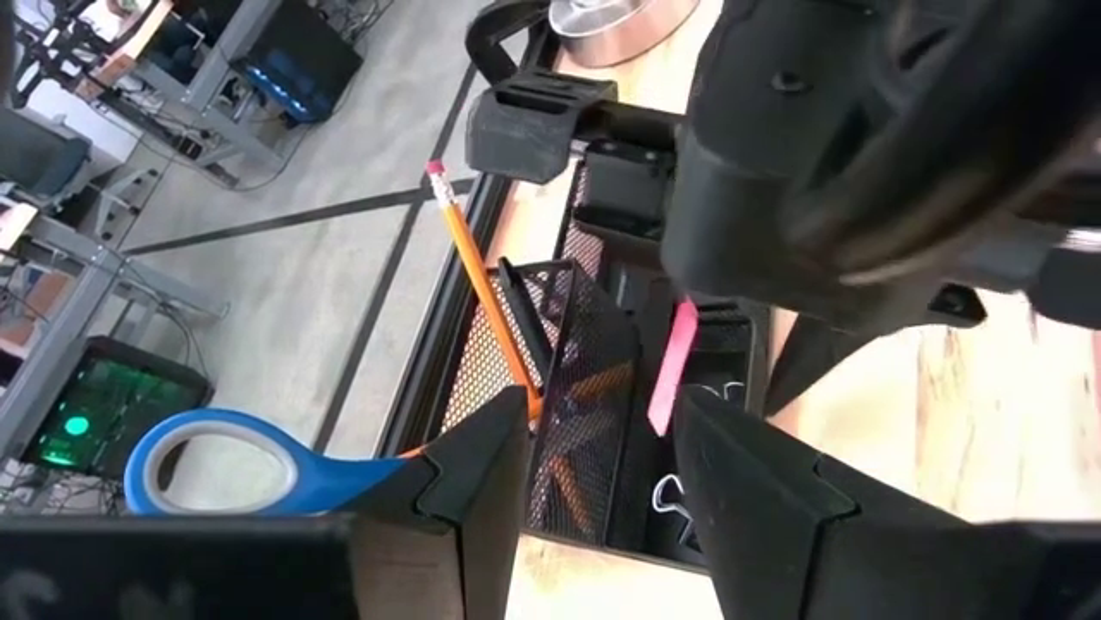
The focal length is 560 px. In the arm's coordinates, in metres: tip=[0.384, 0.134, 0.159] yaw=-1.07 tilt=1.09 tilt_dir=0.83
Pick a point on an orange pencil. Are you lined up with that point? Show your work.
Orange pencil: pixel (441, 188)
Where the gripper would land if lowered straight down: (796, 570)
Error right in the picture ≈ -0.074 m
Error up in the picture ≈ 0.127 m
Picture right, in the arm's axes = (cos(yaw), sin(yaw)) = (cos(-1.07), sin(-1.07)) = (0.480, -0.877)
Picture up, in the arm's axes = (-sin(yaw), cos(yaw)) = (0.877, 0.480)
Move = error right × picture right + error up × picture up = -0.074 × (0.480, -0.877) + 0.127 × (0.877, 0.480) = (0.076, 0.126) m
New position = tip + move = (0.384, 0.134) + (0.076, 0.126) = (0.460, 0.260) m
Length of the move = √(0.076² + 0.126²) = 0.147 m
Lined up (within 0.02 m)? 0.147 ≥ 0.02, so no
